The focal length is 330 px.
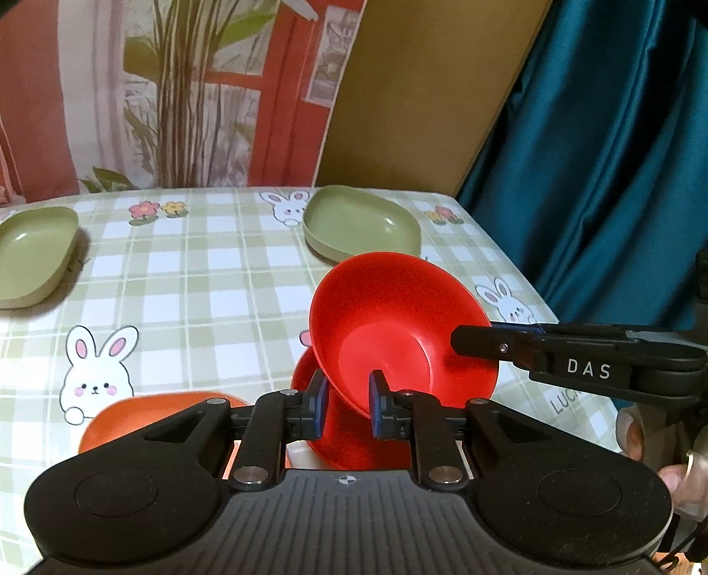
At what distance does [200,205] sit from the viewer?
1.261 feet

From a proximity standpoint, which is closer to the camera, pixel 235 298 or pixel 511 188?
pixel 235 298

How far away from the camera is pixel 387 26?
36.1cm

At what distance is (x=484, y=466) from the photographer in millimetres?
69

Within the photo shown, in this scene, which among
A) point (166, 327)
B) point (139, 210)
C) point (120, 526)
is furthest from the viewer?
point (139, 210)

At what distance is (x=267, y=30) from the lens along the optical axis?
303 millimetres

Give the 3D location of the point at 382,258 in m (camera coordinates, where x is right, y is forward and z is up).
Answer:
(0.022, 0.206, 0.024)

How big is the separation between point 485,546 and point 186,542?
0.048 m

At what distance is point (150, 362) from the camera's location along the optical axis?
0.762 ft

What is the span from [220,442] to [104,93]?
1.490 ft

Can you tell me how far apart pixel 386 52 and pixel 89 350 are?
1.744ft

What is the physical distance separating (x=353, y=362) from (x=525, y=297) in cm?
35.7

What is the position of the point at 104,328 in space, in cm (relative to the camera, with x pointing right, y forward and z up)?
(-21.5, 23.4, -2.9)

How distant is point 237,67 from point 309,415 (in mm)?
424

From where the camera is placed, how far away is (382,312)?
0.219 m

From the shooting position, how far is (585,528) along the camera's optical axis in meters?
0.034

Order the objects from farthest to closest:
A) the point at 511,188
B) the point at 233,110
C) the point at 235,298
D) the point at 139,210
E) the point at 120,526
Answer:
the point at 511,188, the point at 233,110, the point at 139,210, the point at 235,298, the point at 120,526

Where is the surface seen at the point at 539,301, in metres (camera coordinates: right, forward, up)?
(0.299, 0.452, -0.007)

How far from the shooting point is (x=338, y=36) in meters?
0.334

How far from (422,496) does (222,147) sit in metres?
0.485

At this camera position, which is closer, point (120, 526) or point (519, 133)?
point (120, 526)

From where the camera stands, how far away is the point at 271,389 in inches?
9.94

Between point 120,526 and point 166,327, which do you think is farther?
point 166,327
